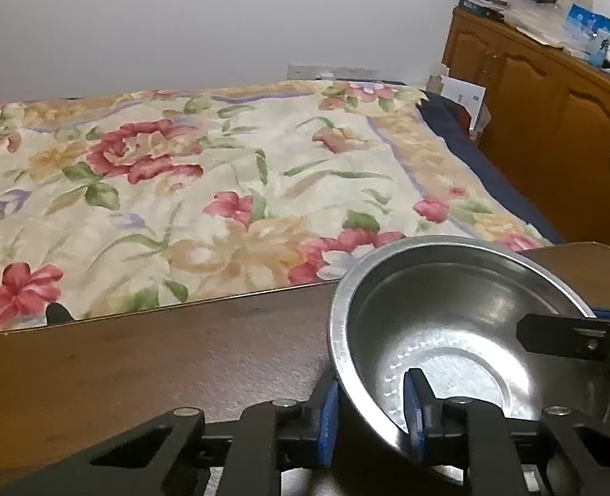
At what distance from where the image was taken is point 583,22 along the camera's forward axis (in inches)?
55.65

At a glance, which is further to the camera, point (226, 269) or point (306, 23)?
point (306, 23)

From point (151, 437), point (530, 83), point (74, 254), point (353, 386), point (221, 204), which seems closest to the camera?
point (151, 437)

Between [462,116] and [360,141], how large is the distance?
1.384 feet

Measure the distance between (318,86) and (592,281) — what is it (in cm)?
108.5

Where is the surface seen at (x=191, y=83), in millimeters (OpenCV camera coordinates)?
(-514, -715, 1844)

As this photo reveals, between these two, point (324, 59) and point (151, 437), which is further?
point (324, 59)

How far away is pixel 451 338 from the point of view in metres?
0.20

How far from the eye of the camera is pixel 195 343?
0.21 metres

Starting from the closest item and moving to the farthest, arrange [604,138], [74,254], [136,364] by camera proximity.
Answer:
[136,364]
[74,254]
[604,138]

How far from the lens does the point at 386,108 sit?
1175mm

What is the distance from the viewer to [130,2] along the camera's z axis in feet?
5.06

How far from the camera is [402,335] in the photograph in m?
0.20

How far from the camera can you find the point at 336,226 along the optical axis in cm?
77.0

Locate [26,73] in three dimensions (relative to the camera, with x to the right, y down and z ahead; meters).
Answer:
(-1.222, -0.753, 1.562)

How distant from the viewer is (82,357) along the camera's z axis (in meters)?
0.20

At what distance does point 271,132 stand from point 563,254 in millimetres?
822

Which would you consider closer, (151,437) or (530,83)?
(151,437)

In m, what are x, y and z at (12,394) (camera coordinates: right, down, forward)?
(-0.144, 0.065, 0.175)

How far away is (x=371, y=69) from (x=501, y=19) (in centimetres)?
65.7

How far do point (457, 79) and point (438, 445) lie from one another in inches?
79.26

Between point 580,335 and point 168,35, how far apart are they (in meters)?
1.91

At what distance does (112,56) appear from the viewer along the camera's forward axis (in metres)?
1.66
